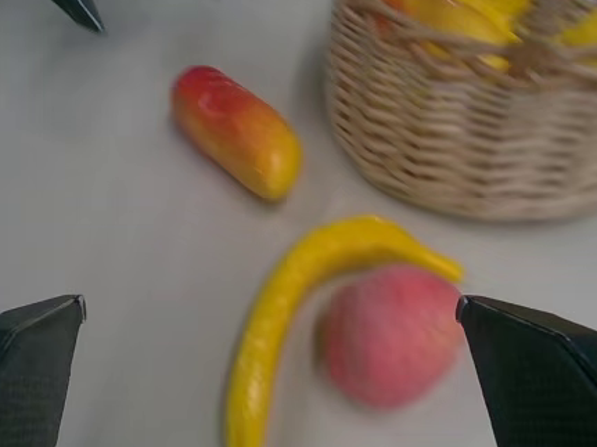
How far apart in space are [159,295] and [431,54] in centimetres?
17.5

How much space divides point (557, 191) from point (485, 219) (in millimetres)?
37

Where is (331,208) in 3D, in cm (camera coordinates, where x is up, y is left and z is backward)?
(0.8, -1.9, -32.3)

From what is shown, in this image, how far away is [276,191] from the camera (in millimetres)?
300

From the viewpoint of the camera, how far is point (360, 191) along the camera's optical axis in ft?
1.089

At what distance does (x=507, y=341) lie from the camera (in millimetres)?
90

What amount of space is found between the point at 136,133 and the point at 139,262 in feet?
0.343

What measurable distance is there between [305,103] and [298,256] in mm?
154

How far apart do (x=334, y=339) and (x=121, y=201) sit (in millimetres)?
163

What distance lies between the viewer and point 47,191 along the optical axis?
0.326 meters

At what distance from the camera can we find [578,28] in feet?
1.184

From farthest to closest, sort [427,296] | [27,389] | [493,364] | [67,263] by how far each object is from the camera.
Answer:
[67,263]
[427,296]
[493,364]
[27,389]

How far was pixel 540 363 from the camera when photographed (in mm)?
80

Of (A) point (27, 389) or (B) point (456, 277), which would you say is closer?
(A) point (27, 389)

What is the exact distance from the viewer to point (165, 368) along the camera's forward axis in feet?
0.845

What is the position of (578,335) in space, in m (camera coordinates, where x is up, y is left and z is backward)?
(-0.015, -0.038, -0.077)

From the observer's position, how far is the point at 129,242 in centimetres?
30.4

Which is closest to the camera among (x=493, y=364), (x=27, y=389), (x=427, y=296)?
(x=27, y=389)

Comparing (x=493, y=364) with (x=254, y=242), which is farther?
(x=254, y=242)

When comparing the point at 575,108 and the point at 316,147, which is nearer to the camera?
the point at 575,108

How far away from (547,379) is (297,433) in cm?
18.2

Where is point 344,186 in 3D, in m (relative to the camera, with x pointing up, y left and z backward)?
(0.022, -0.026, -0.335)

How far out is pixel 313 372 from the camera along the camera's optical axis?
0.260 metres
